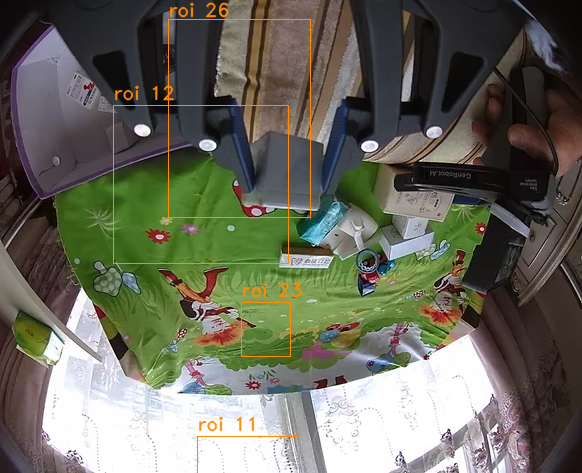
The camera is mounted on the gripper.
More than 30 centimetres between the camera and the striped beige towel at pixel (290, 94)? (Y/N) N
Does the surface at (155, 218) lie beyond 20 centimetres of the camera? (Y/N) Y
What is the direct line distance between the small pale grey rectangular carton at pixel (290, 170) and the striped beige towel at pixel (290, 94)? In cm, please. Around 6.9 centimetres.
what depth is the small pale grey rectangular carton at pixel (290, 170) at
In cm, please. Somewhere near 11.3 centimetres.
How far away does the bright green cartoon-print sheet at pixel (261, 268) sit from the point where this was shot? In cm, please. 35.5 centimetres or so.
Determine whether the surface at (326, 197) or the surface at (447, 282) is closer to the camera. That would be the surface at (326, 197).
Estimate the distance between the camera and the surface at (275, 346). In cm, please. The depth is 54.0 centimetres.
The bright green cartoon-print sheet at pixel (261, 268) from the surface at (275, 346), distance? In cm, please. Somewhere around 29.1 centimetres.
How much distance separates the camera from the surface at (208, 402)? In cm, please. That's 52.9 centimetres.
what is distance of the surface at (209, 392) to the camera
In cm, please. Close to 53.9 centimetres.
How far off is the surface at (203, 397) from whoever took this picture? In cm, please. Roughly 53.8 centimetres.
